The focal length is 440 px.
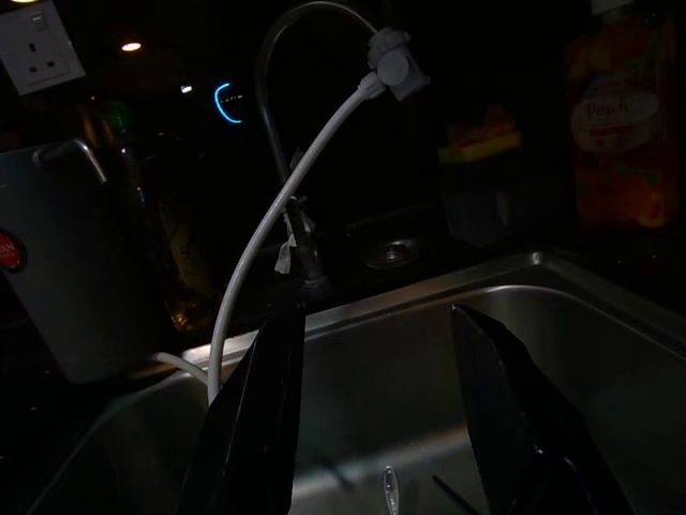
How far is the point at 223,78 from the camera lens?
0.499m

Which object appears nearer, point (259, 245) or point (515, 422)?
point (515, 422)

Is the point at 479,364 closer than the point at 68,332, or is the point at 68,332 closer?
the point at 479,364

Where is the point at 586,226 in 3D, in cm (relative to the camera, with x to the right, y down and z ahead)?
(25.6, -2.7, 45.4)

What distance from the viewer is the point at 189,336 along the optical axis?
48.8 centimetres

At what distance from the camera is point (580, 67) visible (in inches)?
16.05

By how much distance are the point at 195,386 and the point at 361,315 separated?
19.1cm

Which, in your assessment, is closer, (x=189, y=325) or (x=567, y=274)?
(x=567, y=274)

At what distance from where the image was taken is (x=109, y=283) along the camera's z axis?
425 millimetres

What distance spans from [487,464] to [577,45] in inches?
17.48

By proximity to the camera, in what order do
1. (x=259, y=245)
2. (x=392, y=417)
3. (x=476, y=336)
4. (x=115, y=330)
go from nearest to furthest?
(x=476, y=336)
(x=259, y=245)
(x=115, y=330)
(x=392, y=417)

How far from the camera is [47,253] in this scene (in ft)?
1.280

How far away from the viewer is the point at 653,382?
327mm

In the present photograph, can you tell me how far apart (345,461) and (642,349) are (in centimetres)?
32.3

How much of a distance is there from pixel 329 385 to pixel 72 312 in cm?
26.3

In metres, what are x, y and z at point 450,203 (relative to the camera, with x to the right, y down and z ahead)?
(0.128, -0.058, 0.512)

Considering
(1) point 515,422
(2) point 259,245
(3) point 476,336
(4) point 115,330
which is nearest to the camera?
(1) point 515,422

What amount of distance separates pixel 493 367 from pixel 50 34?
0.575 meters

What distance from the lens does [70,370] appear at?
435mm

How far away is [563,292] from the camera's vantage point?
0.415 meters

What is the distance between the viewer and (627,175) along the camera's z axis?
40.8 cm

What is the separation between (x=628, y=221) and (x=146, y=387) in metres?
0.515

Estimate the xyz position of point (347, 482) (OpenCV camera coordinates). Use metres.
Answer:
(0.007, 0.255, 0.485)
